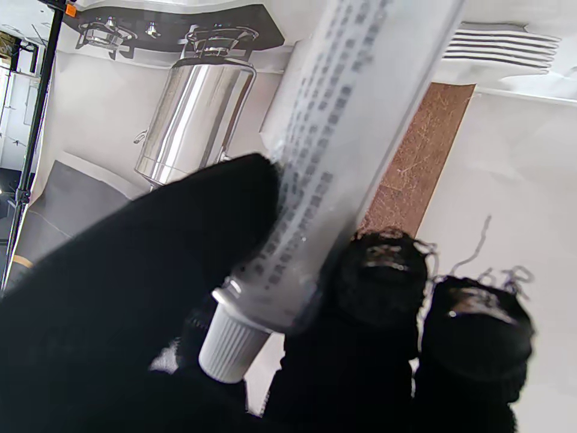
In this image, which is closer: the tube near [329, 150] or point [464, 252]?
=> the tube near [329, 150]
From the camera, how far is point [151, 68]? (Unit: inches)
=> about 28.6 in
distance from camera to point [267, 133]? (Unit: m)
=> about 0.492 m
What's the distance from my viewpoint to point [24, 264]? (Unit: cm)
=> about 93.3 cm
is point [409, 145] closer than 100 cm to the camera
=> yes
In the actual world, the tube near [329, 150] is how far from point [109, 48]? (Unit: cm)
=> about 91.6 cm
